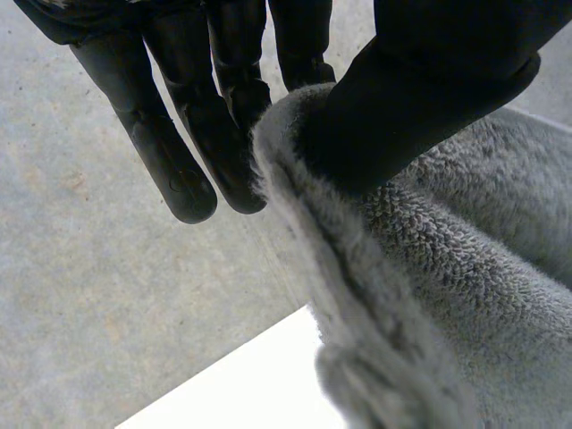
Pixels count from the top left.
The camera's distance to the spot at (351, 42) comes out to 78.3cm.
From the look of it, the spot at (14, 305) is 56.8cm from the camera.
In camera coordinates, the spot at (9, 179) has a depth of 57.0cm.
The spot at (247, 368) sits 59.6cm from the camera.
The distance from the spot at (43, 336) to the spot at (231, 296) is 31.9cm.
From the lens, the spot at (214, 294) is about 67.0cm away.
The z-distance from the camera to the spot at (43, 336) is 57.9cm.
